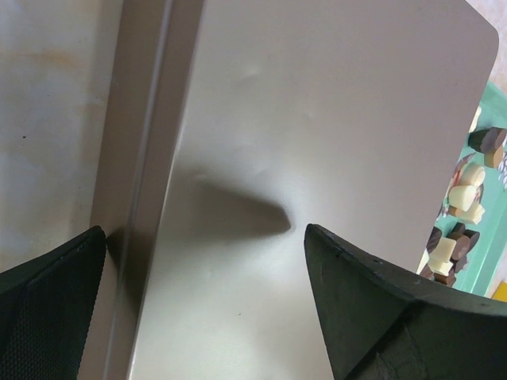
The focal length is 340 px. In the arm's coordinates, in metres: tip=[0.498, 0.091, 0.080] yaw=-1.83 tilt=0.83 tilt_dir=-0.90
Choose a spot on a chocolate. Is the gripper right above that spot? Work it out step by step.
Chocolate: at (486, 139)
Where the gripper would land: (206, 233)
Offset right in the picture: about 0.396 m
Offset up in the picture: about 0.018 m
Picture right, in the arm's axes = (cos(yaw), sin(yaw)) = (cos(-1.83), sin(-1.83)) = (-0.256, -0.967)
Picture up, in the arm's axes = (-sin(yaw), cos(yaw)) = (0.967, -0.256)
Move = offset right * picture right + offset up * picture up = 0.396 * (-0.256, -0.967) + 0.018 * (0.967, -0.256) = (-0.084, -0.388) m
Goal = tip + move = (0.498, 0.091) + (-0.084, -0.388) = (0.414, -0.297) m
Distance to move = sqrt((-0.084)^2 + (-0.388)^2) = 0.397 m
Lined up (within 0.02 m)? 0.397 >= 0.02, so no
